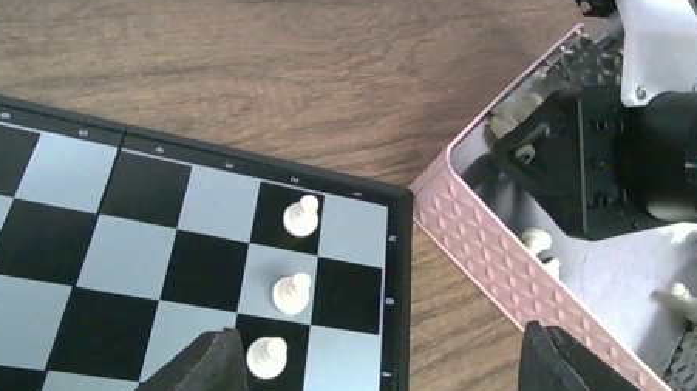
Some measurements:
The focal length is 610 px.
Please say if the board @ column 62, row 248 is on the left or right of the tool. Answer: Left
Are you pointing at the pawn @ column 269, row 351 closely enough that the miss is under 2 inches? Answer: No
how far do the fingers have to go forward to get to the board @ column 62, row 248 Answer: Roughly 13 centimeters
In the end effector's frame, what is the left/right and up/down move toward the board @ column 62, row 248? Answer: Left 13 centimeters, down 7 centimeters
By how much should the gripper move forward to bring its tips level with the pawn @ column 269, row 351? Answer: Roughly 11 centimeters
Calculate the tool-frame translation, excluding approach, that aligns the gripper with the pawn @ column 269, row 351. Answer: Left 4 centimeters, down 10 centimeters
